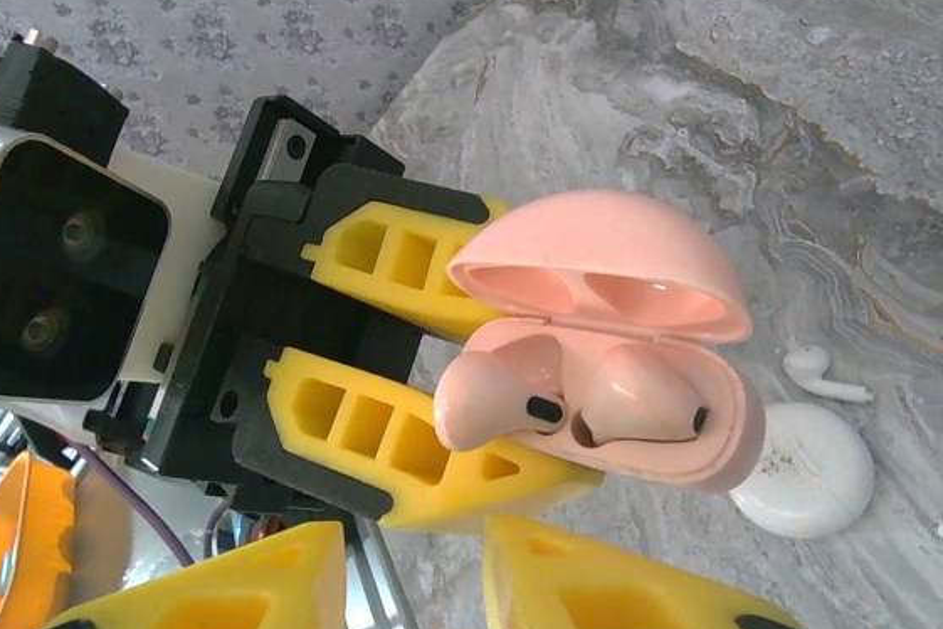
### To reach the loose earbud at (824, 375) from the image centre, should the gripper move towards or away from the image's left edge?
away from

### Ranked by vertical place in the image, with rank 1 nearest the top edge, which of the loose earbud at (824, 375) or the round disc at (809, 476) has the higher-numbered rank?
the round disc

